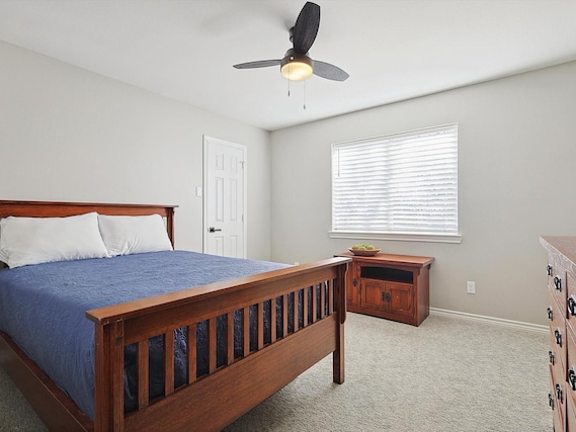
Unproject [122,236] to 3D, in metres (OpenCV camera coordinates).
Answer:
(-1.45, 0.18, 2.75)

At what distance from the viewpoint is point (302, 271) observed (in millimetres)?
1652

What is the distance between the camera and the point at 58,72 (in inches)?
108

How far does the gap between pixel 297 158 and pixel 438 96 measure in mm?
2007

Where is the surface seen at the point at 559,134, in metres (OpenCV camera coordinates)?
(2.43, -0.74, 2.84)

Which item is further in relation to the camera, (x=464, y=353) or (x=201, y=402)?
(x=464, y=353)

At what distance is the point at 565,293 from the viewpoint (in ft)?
3.05

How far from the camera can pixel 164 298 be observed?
41.3 inches

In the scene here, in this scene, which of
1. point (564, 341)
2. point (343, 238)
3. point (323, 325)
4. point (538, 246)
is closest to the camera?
point (564, 341)

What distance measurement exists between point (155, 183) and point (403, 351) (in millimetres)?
2975

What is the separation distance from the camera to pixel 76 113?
113 inches

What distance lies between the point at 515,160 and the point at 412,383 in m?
2.35

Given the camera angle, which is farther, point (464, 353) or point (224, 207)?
point (224, 207)

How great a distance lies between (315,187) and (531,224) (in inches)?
98.1

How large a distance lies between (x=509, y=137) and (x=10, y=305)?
163 inches

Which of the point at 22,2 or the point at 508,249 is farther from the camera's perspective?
the point at 508,249

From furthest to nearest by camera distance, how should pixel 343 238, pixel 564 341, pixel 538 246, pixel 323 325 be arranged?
pixel 343 238, pixel 538 246, pixel 323 325, pixel 564 341

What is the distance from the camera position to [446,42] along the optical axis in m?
2.48

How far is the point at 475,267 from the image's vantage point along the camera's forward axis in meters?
3.25

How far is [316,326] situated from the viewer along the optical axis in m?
1.84

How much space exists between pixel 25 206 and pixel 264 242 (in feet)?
9.93

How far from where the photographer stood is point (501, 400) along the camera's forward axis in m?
1.87

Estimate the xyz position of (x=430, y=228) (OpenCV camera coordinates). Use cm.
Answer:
(160, 14, 354)
